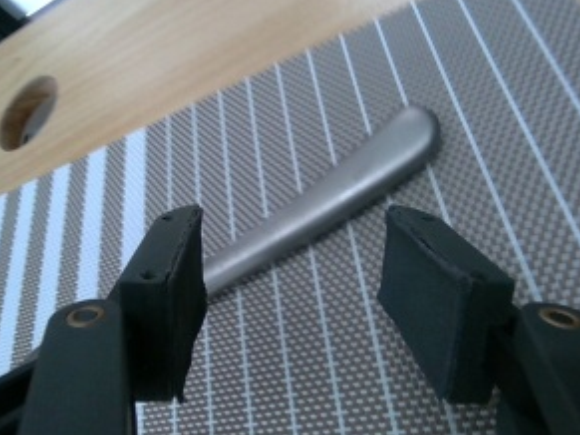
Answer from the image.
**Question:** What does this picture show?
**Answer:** A smooth metallic handle-like object lies on a striped woven mat on a wooden surface, with two dark gripper fingers in the foreground.

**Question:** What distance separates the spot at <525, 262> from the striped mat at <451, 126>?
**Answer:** 0.043 m.

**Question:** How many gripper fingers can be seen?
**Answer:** Two gripper fingers can be seen.

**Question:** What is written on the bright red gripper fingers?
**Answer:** The fingers are black, not red, with no visible writing.

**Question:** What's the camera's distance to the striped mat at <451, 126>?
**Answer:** 0.127 m.

